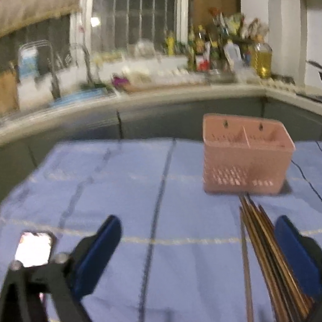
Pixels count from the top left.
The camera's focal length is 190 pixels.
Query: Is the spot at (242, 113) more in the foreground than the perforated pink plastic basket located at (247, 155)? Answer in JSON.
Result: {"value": false}
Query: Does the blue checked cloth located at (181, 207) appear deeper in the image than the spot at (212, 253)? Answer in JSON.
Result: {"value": true}
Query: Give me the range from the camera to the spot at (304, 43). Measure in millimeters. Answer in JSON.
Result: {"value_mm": 878}
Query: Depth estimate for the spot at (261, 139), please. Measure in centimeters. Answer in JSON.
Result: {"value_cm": 35.9}
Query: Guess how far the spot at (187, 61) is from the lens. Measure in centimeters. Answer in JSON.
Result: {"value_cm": 119.1}
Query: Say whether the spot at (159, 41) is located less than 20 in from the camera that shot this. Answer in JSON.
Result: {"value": false}
